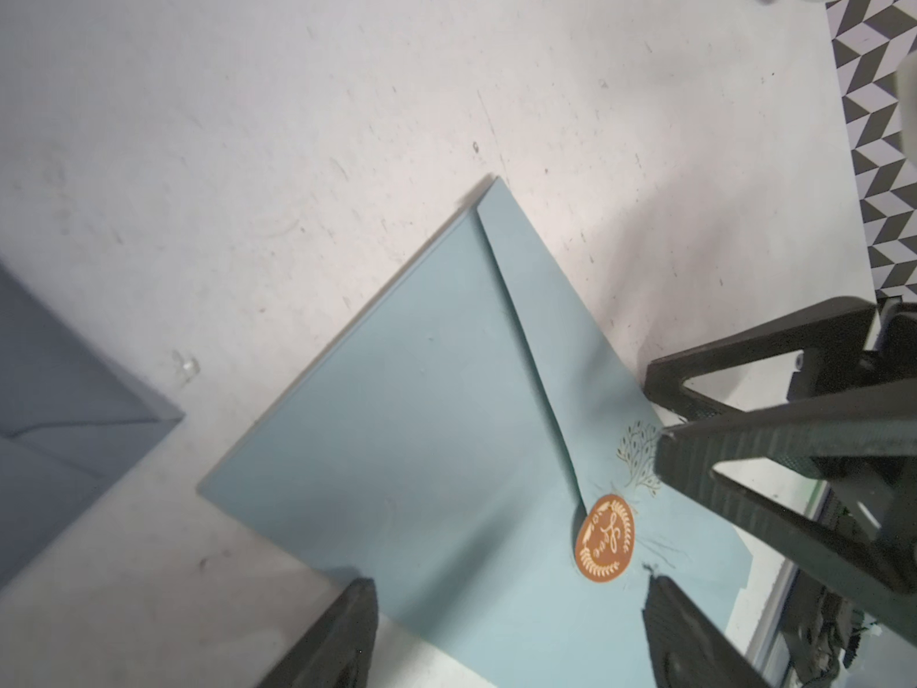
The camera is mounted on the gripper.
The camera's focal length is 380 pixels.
Input: the fingertips are the origin. camera axes are x right, y up, z backward. where is the envelope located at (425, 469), in centimetres?
Output: (-1.9, 2.3, -1.5)
Input: Estimate the round brown seal's position minus the fingertip point, component-wise along the camera axes x right, y up, z backward, in centimetres.
Output: (4.3, -1.0, -5.2)
